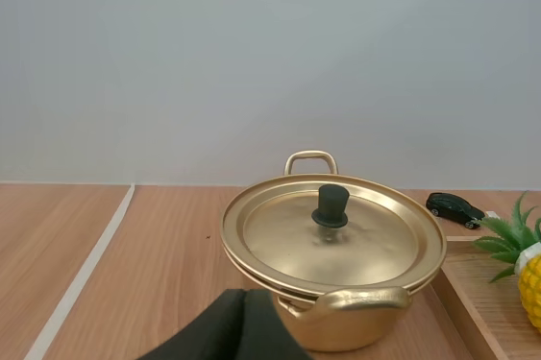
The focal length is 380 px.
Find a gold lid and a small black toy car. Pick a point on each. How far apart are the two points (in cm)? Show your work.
Gold lid: pixel (390, 243), depth: about 27.2 cm
Small black toy car: pixel (450, 206), depth: about 43.8 cm
Difference in the image plane: about 12.0 cm
Depth difference = 43.8 - 27.2 = 16.6 cm
Straight-line distance = sqrt(difference in the image plane^2 + depth difference^2) = sqrt(12.0^2 + 16.6^2) = 20.5 cm
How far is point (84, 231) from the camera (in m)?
0.390
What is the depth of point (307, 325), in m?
0.241
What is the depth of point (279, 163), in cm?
48.5
